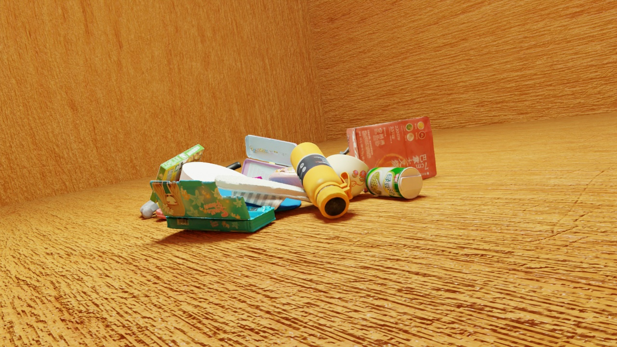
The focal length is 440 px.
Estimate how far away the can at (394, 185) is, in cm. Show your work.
Edge pixels: (365, 182), (422, 182)
Actual size ≈ 12.6 cm
Size in pixels = 422 − 365 = 57 px
Depth = focal length × actual size / size in pixels = 440 × 12.6 / 57 = 97.3 cm
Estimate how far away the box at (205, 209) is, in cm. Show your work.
Edge pixels: (157, 203), (273, 209)
Actual size ≈ 23.7 cm
Size in pixels = √((273 − 157)² + (209 − 203)²) = 116 px
Depth = focal length × actual size / size in pixels = 440 × 23.7 / 116 = 89.9 cm
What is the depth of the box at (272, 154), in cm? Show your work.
Edge pixels: (245, 136), (296, 145)
Actual size ≈ 15.2 cm
Size in pixels = √((296 − 245)² + (145 − 136)²) = 52 px
Depth = focal length × actual size / size in pixels = 440 × 15.2 / 52 = 128.6 cm
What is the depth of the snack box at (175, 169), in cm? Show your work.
Edge pixels: (150, 198), (203, 147)
Actual size ≈ 21.0 cm
Size in pixels = √((203 − 150)² + (198 − 147)²) = 74 px
Depth = focal length × actual size / size in pixels = 440 × 21.0 / 74 = 124.9 cm
